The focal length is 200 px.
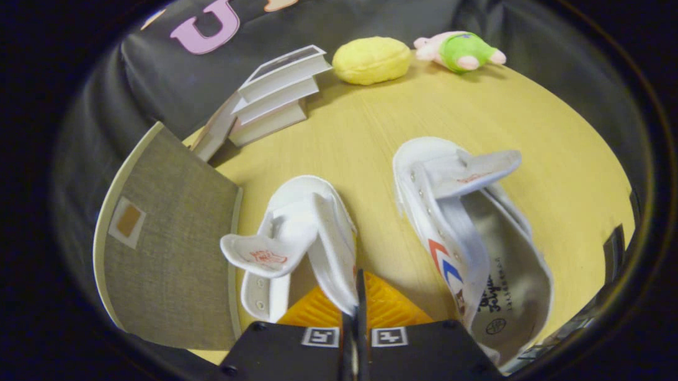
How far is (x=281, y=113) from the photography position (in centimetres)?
33.9

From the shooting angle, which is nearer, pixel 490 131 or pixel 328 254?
pixel 328 254

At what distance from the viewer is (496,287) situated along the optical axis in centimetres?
9.5

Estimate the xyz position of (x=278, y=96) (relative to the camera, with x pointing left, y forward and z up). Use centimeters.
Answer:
(11.2, 32.0, 19.4)

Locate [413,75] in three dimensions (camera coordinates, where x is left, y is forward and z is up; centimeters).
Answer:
(-15.7, 36.2, 29.5)

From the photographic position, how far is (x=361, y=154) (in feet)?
0.836

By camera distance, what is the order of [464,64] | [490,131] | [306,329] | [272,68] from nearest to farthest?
[306,329] → [490,131] → [464,64] → [272,68]

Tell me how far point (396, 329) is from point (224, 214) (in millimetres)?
255

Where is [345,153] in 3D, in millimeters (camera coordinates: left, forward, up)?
(-8, 265, 57)

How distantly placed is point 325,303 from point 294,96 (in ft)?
1.187

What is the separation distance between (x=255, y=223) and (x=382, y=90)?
351 mm

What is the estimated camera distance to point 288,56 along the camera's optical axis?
1.251 feet

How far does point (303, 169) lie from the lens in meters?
0.271

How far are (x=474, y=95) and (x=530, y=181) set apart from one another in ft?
0.722

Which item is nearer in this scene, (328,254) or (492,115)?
(328,254)

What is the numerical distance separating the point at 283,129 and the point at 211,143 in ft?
0.469

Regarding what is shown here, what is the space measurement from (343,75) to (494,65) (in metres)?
0.433

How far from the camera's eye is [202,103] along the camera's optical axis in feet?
2.239

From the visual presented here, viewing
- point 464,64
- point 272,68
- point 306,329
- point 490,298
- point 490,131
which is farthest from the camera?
point 272,68

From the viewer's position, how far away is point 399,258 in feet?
0.535

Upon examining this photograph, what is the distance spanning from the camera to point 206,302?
0.482ft

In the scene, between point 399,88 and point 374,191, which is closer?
point 374,191

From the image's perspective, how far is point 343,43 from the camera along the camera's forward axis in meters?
0.565
